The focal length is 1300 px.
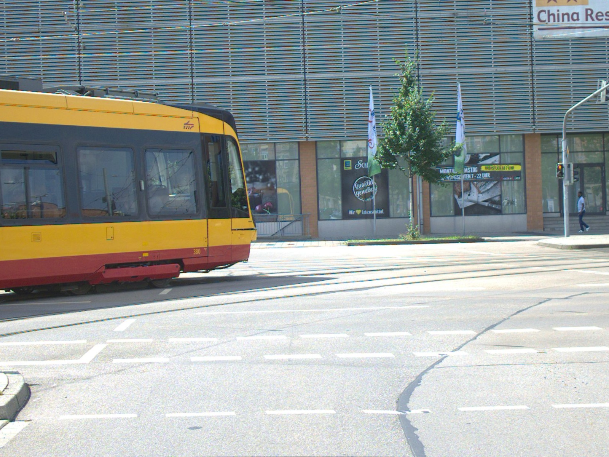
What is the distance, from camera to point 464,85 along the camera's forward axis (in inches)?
2427

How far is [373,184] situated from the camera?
62.4 m

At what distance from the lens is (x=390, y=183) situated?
62352 mm

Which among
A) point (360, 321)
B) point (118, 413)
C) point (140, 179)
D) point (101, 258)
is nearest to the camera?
point (118, 413)

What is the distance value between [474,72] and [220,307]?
45.0 metres

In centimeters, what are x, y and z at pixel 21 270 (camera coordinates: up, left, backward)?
(-64, 432, -1986)

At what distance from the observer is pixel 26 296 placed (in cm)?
2198

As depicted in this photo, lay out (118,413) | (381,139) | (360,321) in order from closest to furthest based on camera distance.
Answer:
(118,413) → (360,321) → (381,139)

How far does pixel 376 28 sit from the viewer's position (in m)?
61.7

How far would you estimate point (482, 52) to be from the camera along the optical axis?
6154 cm

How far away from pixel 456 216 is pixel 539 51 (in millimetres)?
8650

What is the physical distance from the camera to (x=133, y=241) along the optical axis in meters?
22.0

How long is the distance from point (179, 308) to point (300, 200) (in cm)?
4454

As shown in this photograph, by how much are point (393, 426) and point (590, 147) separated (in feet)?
188

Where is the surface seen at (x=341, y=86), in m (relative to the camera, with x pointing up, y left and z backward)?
(6.66, -1.75, -61.74)

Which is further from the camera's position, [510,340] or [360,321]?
[360,321]

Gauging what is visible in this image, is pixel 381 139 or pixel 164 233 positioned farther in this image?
pixel 381 139

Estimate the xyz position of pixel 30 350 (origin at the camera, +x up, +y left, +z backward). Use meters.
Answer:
(-1.22, 2.76, -13.14)

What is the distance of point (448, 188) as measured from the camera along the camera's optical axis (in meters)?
62.3

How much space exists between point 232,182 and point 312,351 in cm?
1180

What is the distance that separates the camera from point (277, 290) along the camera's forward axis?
70.5ft

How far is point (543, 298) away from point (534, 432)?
10212 mm

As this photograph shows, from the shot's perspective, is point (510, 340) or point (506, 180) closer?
point (510, 340)
